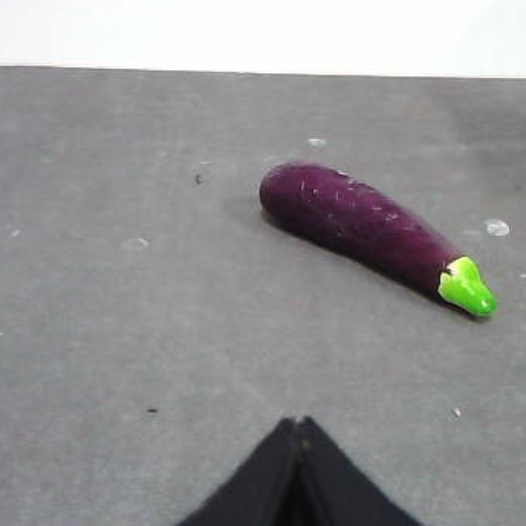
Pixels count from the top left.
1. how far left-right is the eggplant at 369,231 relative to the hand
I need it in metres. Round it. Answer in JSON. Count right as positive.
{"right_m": 0.04}
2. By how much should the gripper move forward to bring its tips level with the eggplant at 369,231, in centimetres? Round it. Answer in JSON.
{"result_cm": 27}
